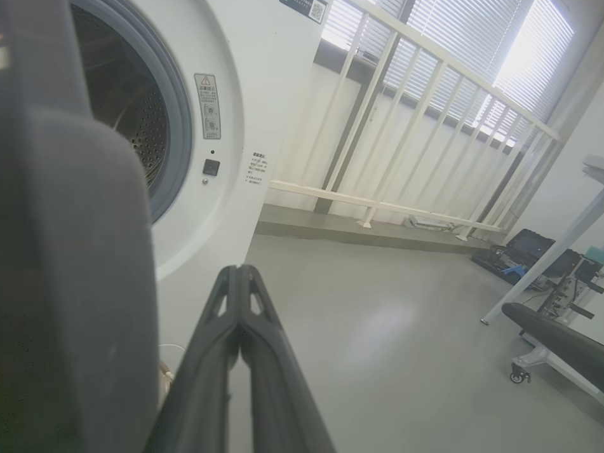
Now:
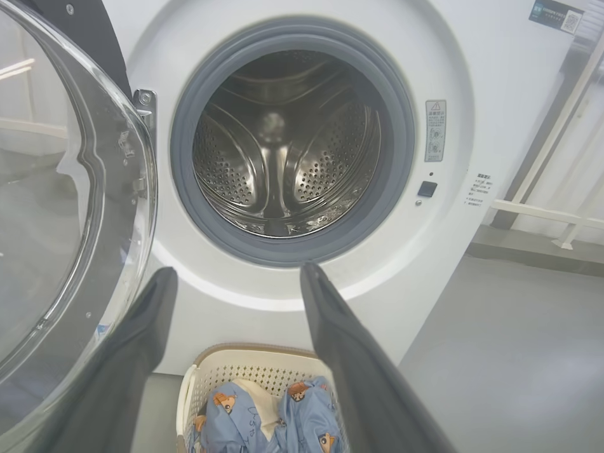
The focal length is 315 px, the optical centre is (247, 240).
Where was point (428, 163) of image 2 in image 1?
[207, 140]
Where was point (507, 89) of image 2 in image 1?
[268, 70]
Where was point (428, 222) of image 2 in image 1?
[218, 201]
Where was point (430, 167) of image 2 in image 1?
[210, 145]
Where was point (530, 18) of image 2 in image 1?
[280, 0]
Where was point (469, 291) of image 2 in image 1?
[293, 268]
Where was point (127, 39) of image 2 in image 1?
out of view
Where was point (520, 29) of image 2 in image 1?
[272, 10]
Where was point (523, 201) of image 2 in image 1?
[333, 189]
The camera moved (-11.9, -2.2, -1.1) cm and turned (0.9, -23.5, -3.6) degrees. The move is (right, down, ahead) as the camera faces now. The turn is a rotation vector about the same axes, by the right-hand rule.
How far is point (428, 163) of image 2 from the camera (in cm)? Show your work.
Same point in image 1: (207, 140)
Lens distortion: small
Corrected for the turn = (207, 140) rotated by (-0.9, 23.5, 3.6) degrees = (345, 144)
Disparity in x = 345 − 428 = -83 px
Pixels from centre = 345 − 247 = 98 px
Depth = (focal length × move right − pixels from centre × move ahead) / disparity = (315 × (-11.9) − 98 × (-1.1)) / (-83) = (-3748.5 − (-107.8)) / (-83) = -3640.7 / (-83) = 43.9 cm
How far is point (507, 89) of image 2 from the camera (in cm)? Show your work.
Same point in image 1: (268, 70)
Lens distortion: too large to triangulate
Depth by eye ≈ 37.1 cm
